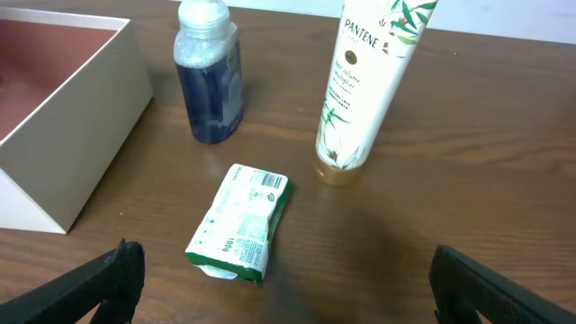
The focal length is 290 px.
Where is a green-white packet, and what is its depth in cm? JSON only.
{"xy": [229, 247], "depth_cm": 19.7}
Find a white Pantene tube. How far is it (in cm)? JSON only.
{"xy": [382, 23], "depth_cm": 16.5}
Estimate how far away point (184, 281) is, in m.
0.21
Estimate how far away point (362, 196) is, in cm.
27.0
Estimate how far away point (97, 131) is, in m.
0.25
